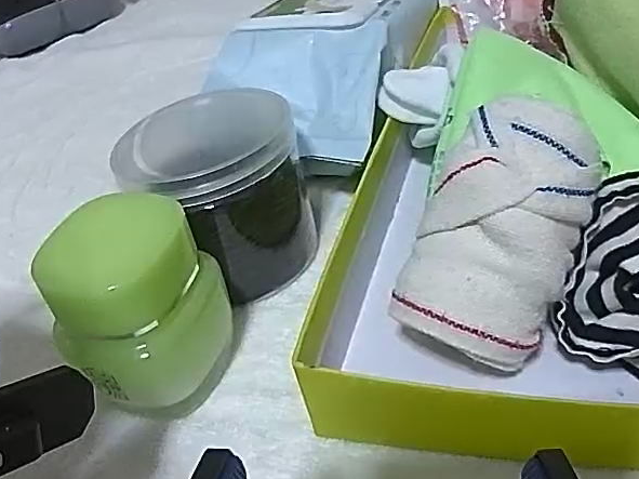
Operator: Suppose the cream rolled sock at (500, 244) got nudged directly away from the green jar. Would it move to the left or right in the image?
A. right
B. left
Robot: A
Operator: Would the cream rolled sock at (500, 244) need a longer hook than the blue wipes pack to pull it in to the camera?
A. no
B. yes
Robot: A
Operator: Splitting the image down the middle, would the right piece hold more or less of the lime-green box at (544, 426) than the left piece?
A. less
B. more
Robot: B
Operator: Which way would a fan aimed from the blue wipes pack at the green jar push the air, left or right as seen by the camera?
A. left
B. right
Robot: A
Operator: Which appears later when sweeping across the photo from right to left, the cream rolled sock at (500, 244) or the blue wipes pack?
A. the blue wipes pack
B. the cream rolled sock
Robot: A
Operator: Were the two exactly the same model, which would appear bigger in this gripper's view, the blue wipes pack or the green jar?
A. the blue wipes pack
B. the green jar
Robot: B
